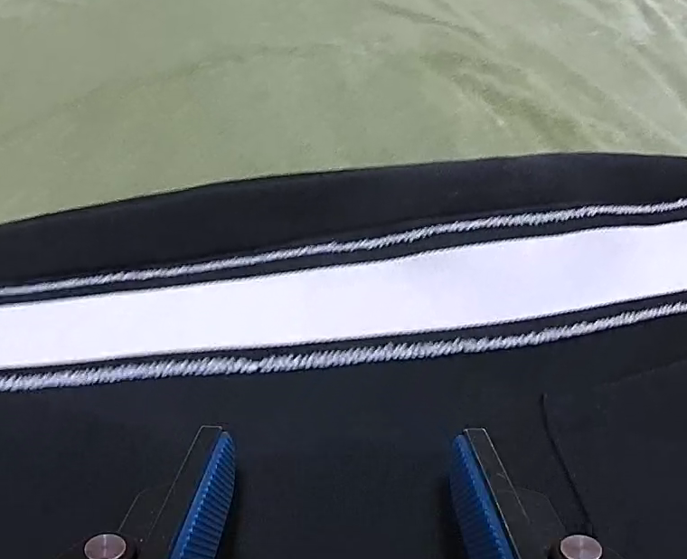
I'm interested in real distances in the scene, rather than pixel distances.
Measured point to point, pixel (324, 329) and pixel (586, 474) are 9.3 cm apart.
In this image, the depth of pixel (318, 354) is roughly 17.4 cm.
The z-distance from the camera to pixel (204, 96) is 28.8 cm.
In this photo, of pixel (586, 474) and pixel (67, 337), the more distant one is pixel (67, 337).
